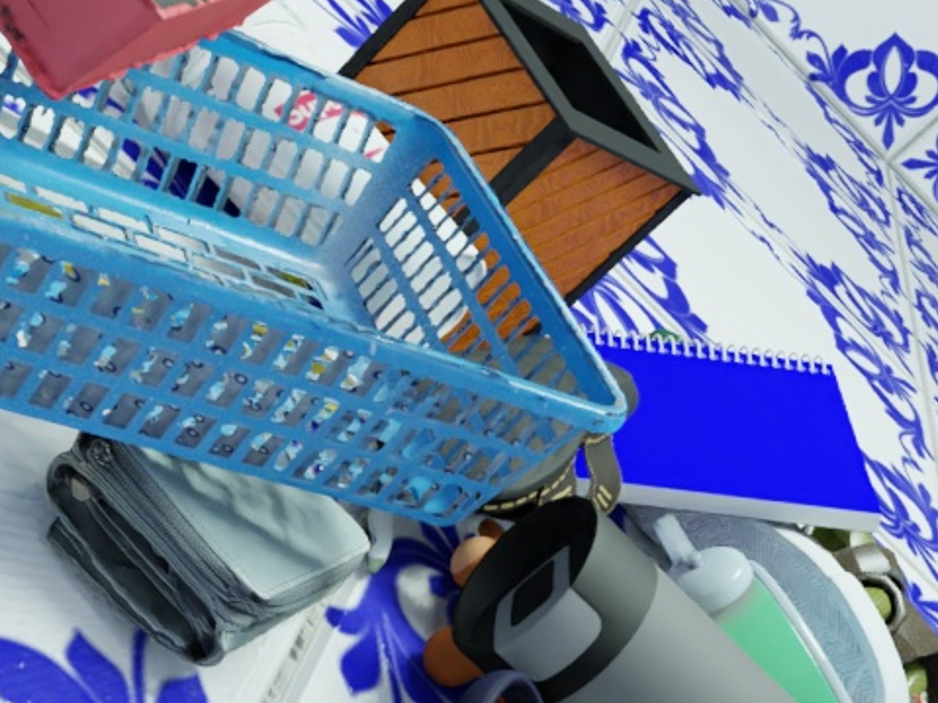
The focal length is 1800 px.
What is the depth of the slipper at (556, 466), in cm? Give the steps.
Opposite edges: (544, 336), (487, 518)
Real size parallel to the image plane ≈ 9.9 cm
Size in the image = sqrt((544 - 487)^2 + (518 - 336)^2) = 191 px
Depth = focal length * real size / size in the image = 1800 * 9.9 / 191 = 93.3 cm
